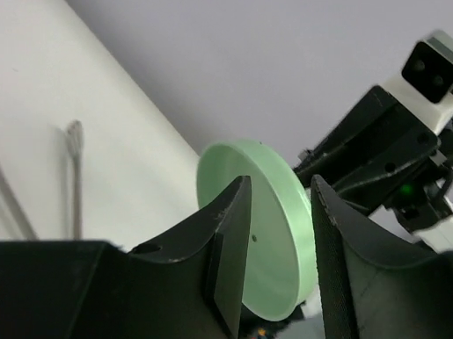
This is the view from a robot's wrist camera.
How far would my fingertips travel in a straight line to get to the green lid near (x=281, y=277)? 7.9 centimeters
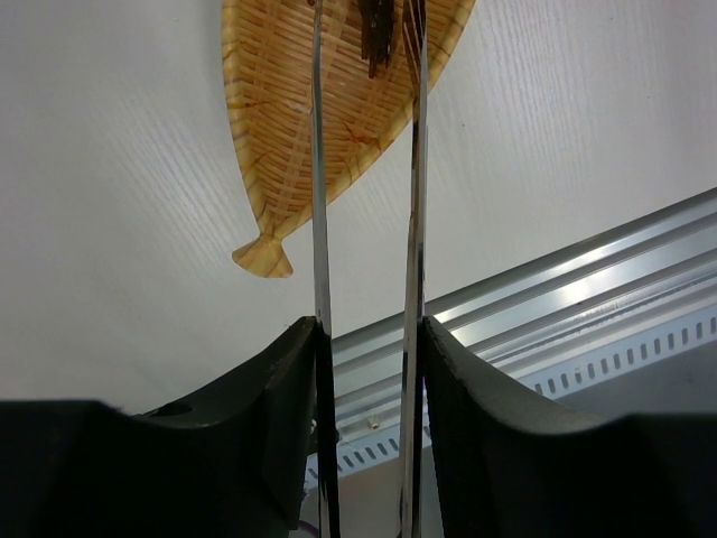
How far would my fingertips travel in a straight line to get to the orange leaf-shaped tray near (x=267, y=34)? 15.2 centimeters
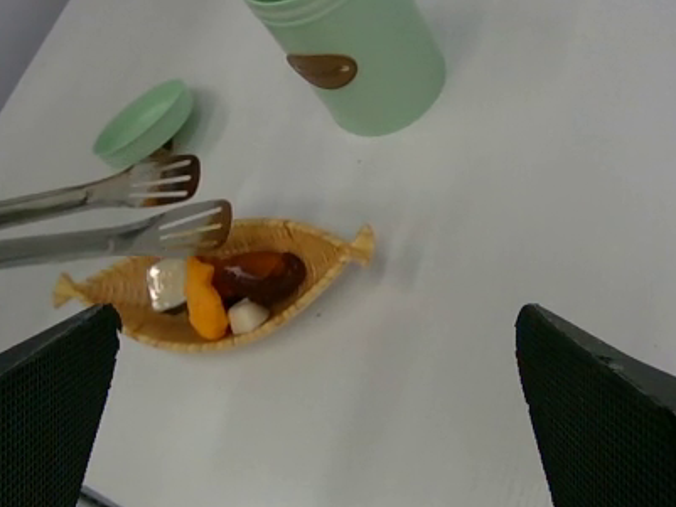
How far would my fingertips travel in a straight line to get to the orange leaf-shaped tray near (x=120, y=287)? 43.6 centimeters
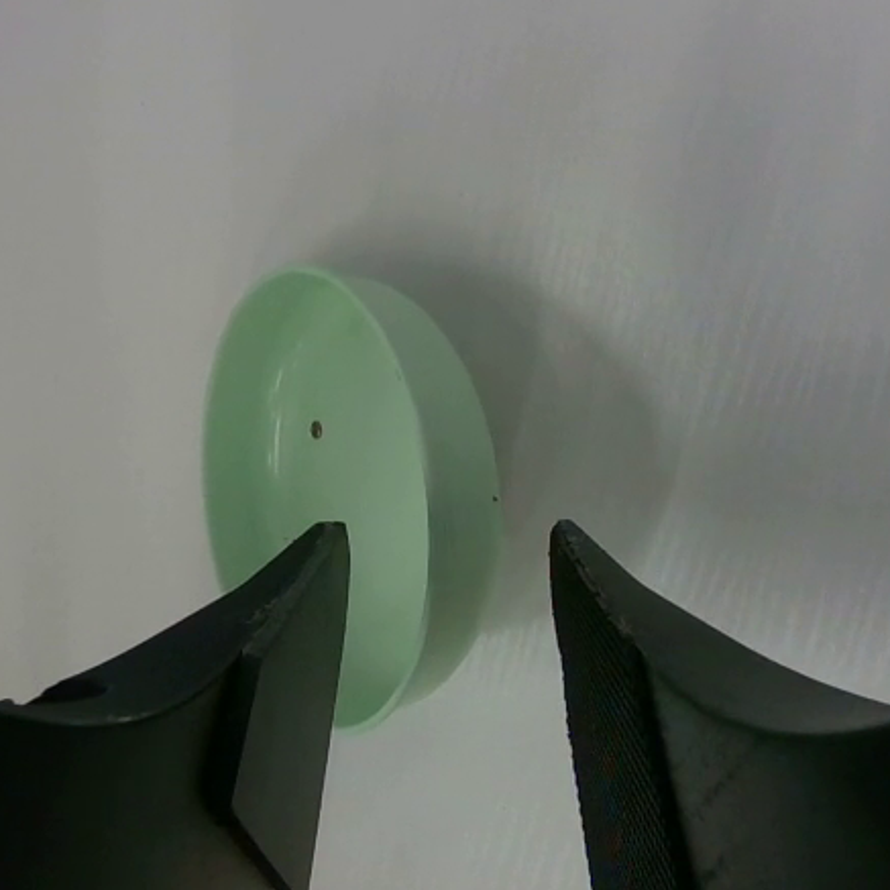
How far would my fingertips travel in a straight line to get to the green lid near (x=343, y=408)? 8.3 centimeters
